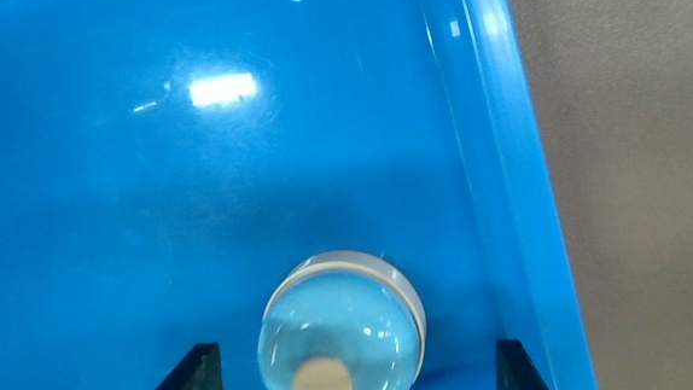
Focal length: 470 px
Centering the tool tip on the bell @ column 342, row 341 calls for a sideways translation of 5 millimeters left.
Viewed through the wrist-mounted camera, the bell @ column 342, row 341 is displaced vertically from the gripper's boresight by 7 millimeters up.
